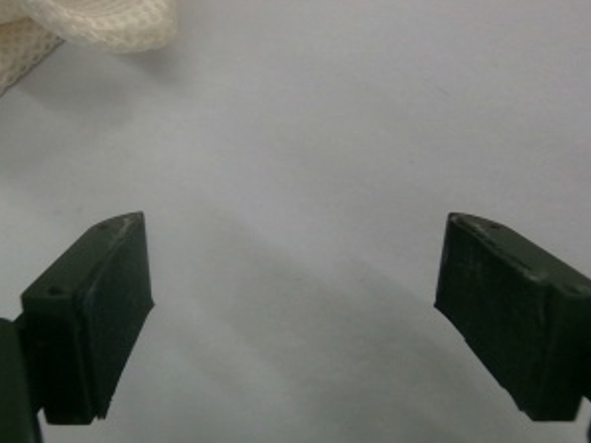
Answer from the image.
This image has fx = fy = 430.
The spot at pixel (58,229) is at a depth of 13.6 cm.
Judging by eye, the spot at pixel (522,10) is 17.8 cm from the camera.
Judging by eye, the spot at pixel (269,334) is 12.1 cm from the camera.
Between the spot at pixel (265,10) and the spot at pixel (60,245), the object deeper in the scene is the spot at pixel (265,10).
From where the picture was taken, the spot at pixel (102,120) is about 15.6 cm away.
From the viewpoint of this photo, the spot at pixel (231,320) is 12.2 cm away.
In the real scene, the spot at pixel (60,245) and the spot at pixel (231,320) are separated by 6.1 cm, point to point.
